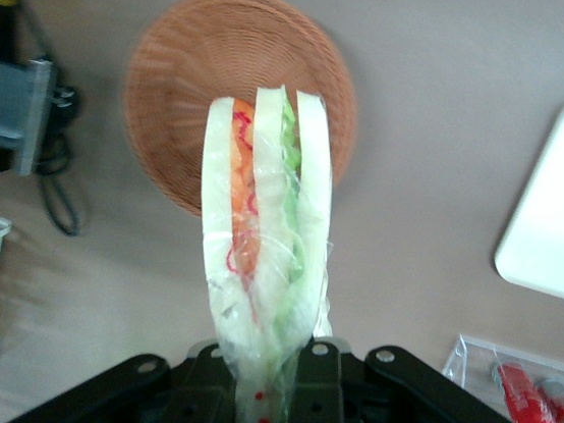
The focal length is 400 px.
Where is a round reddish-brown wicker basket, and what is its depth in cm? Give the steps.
Location: (225, 43)
Edge pixels: (126, 121), (346, 70)
Span in pixels = sqrt((346 - 126)^2 + (121 - 70)^2) = 226 px
True span: about 28.8 cm
Distance = focal length * true span / span in pixels = 400 * 28.8 / 226 = 51.0 cm
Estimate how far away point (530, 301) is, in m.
0.598
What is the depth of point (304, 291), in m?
0.129
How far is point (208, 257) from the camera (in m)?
0.132
